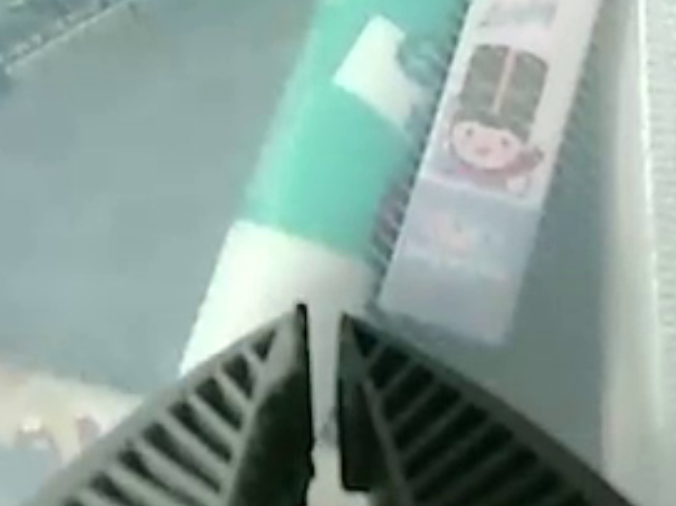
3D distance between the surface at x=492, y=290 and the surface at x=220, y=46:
5.5 centimeters
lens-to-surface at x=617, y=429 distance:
14.1 centimeters
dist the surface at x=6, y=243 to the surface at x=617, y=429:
8.9 centimeters
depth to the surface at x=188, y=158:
16.3 centimeters
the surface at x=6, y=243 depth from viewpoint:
16.5 centimeters
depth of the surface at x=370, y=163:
14.4 centimeters
